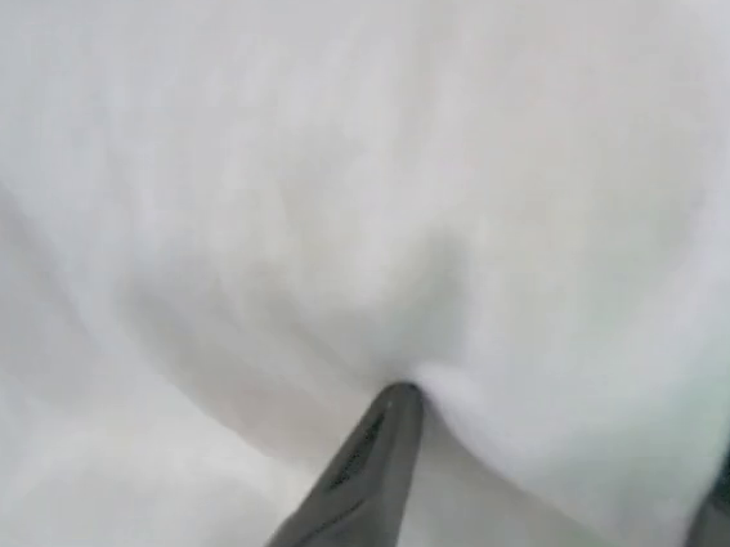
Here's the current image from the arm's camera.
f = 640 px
* **camera proximity the spot at (128, 502) vs the spot at (335, 494):** The spot at (335, 494)
* **depth at the spot at (719, 523):** 7.0 cm
* **farthest of the spot at (380, 494) and the spot at (39, 452):** The spot at (39, 452)
* **farther from viewpoint the spot at (106, 400) vs the spot at (371, 457):** The spot at (106, 400)
* **Distance (the spot at (128, 502), the spot at (335, 494)):** 9.4 cm
* **direct distance the spot at (371, 457)–the spot at (719, 523):** 4.9 cm
